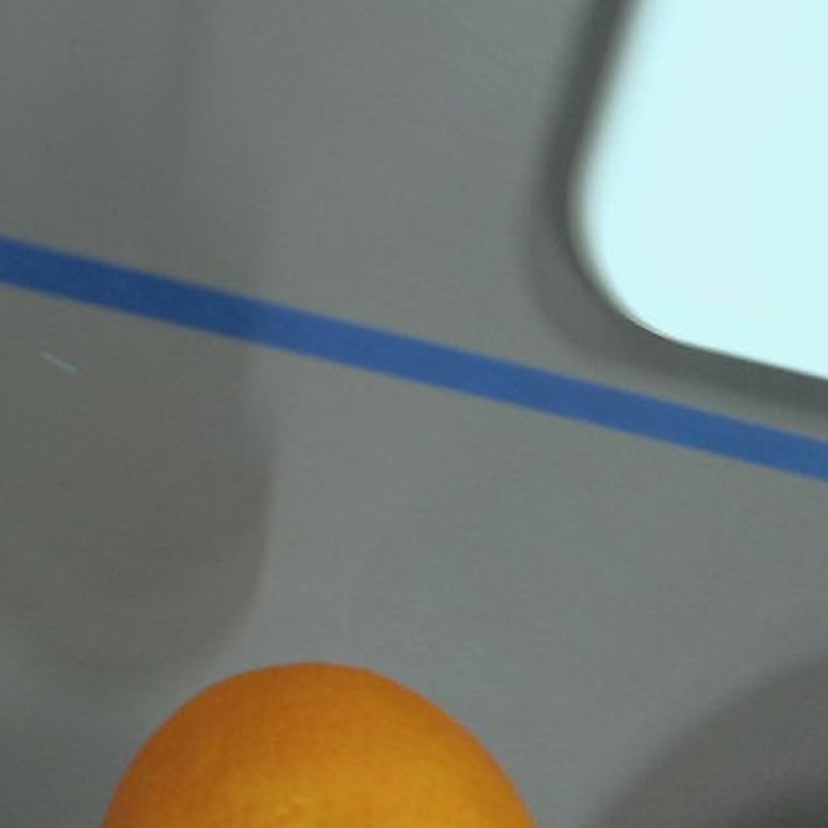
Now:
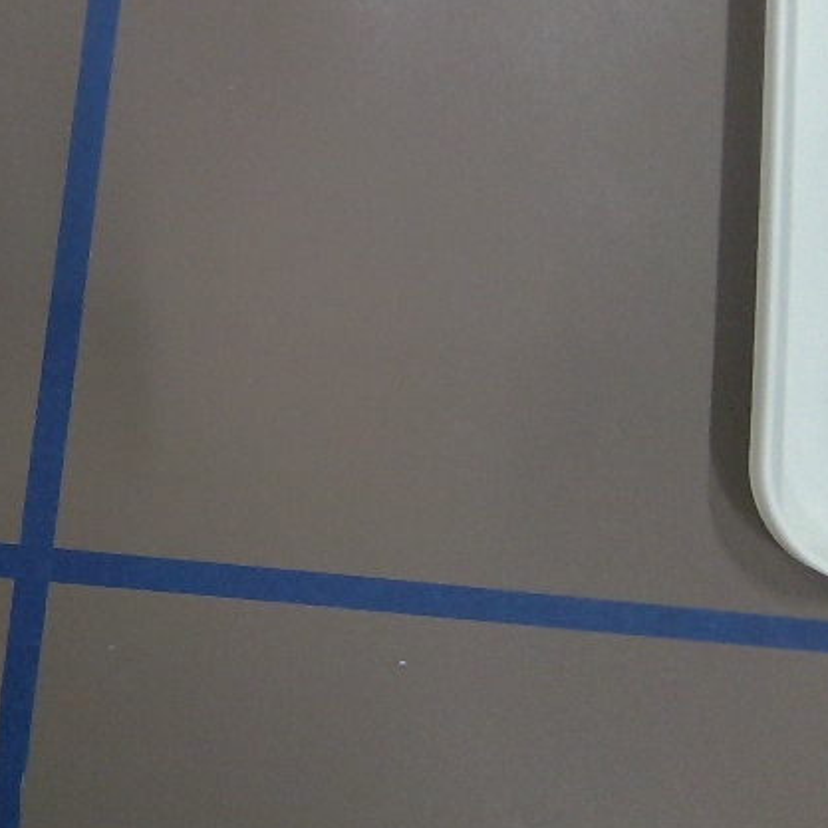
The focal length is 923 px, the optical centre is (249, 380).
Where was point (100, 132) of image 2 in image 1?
out of view
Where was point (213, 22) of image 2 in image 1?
out of view
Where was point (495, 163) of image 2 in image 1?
out of view
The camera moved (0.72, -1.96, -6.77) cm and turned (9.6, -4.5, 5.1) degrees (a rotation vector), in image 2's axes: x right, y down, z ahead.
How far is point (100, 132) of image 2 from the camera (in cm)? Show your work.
Same point in image 1: out of view, so can't triangulate
Estimated depth ~ 28.7 cm
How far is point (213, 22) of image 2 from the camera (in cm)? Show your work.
Same point in image 1: out of view, so can't triangulate
Estimated depth ~ 29.5 cm
